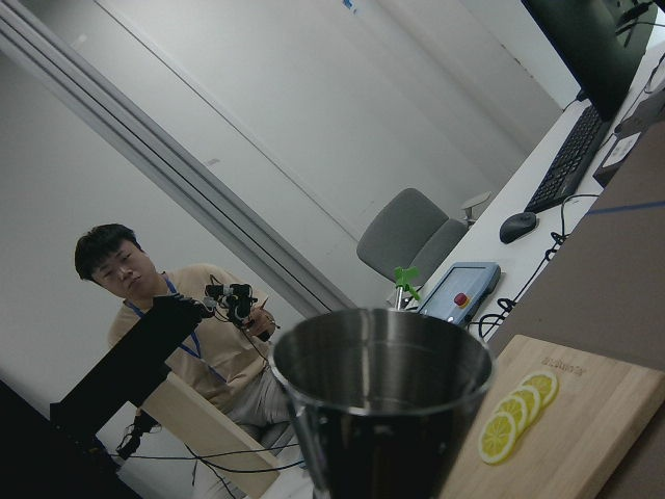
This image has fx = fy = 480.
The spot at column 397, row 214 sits 217.1 cm from the camera.
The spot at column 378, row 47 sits 272.9 cm from the camera.
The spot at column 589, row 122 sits 130.9 cm from the camera.
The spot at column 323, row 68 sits 275.9 cm from the camera.
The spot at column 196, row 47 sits 260.1 cm from the camera.
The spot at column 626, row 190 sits 74.6 cm from the camera.
